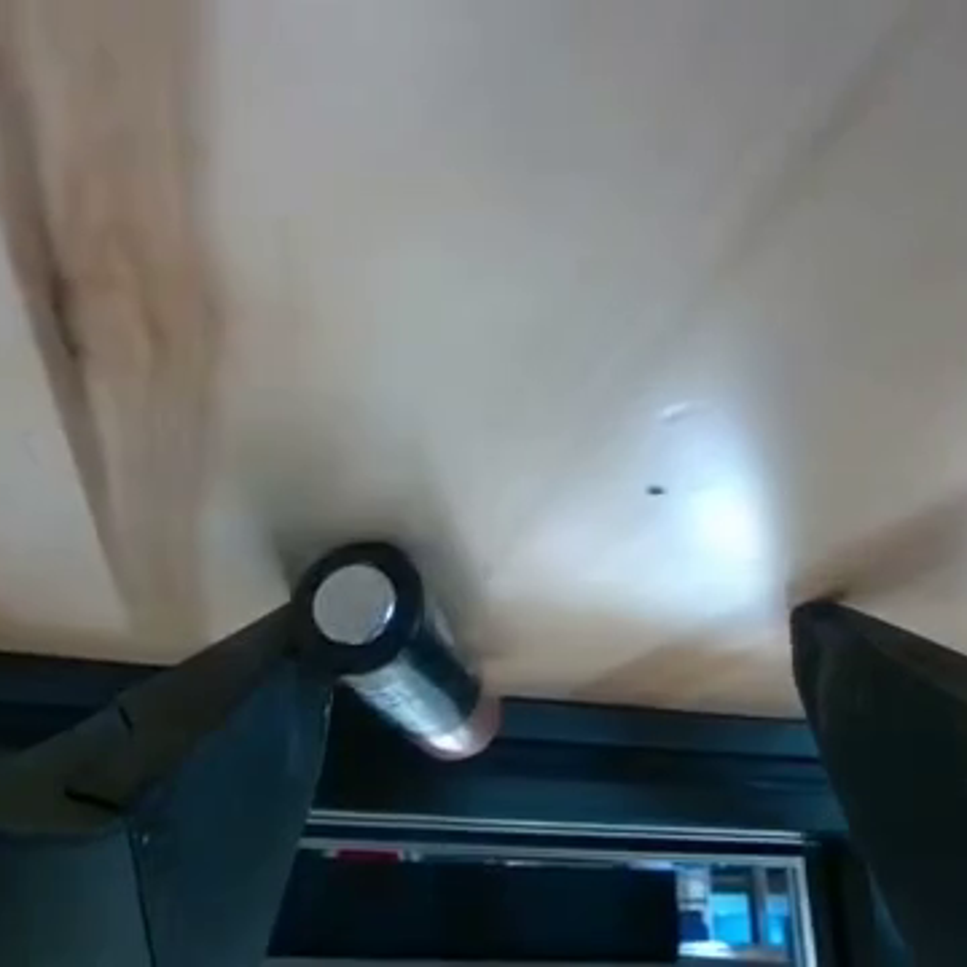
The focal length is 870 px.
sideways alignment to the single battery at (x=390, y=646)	0.8 inches left.
